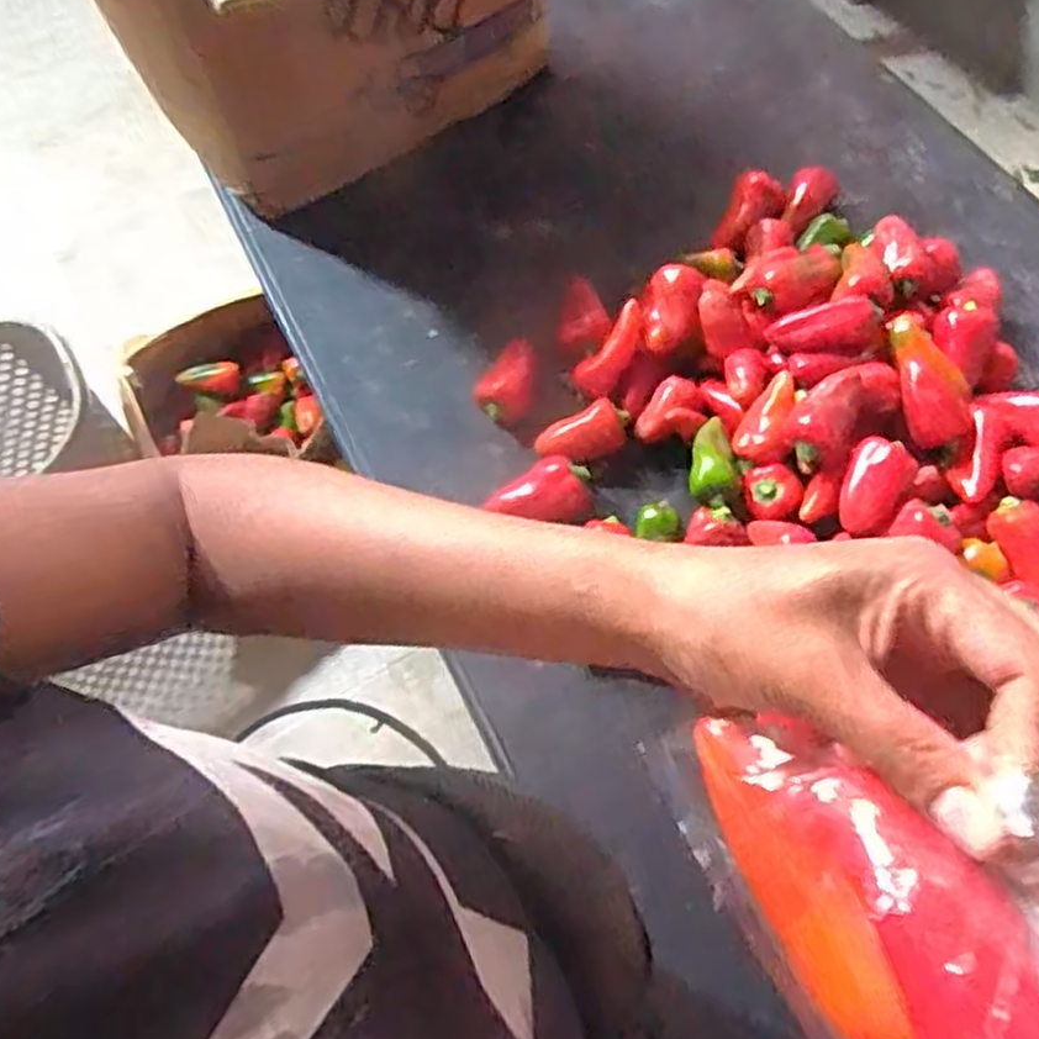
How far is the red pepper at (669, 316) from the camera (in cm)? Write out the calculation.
Opposite edges: (676, 262), (665, 358)
Actual size ≈ 8.8 cm
Apparent size = √((676 − 665)² + (358 − 262)²) = 97 px
Focal length ≈ 860 px
Depth = focal length × actual size / apparent size = 860 × 8.8 / 97 = 78.0 cm
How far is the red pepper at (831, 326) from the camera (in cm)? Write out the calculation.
Opposite edges: (765, 330), (884, 330)
Actual size ≈ 10.1 cm
Apparent size = 884 − 765 = 119 px
Depth = focal length × actual size / apparent size = 860 × 10.1 / 119 = 73.0 cm
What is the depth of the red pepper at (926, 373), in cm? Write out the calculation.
Opposite edges: (910, 314), (937, 449)
Actual size ≈ 11.3 cm
Apparent size = √((937 − 910)² + (449 − 314)²) = 138 px
Depth = focal length × actual size / apparent size = 860 × 11.3 / 138 = 70.4 cm
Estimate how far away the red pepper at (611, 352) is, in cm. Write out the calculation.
Opposite edges: (640, 302), (574, 387)
Actual size ≈ 9.5 cm
Apparent size = √((640 − 574)² + (387 − 302)²) = 108 px
Depth = focal length × actual size / apparent size = 860 × 9.5 / 108 = 75.6 cm
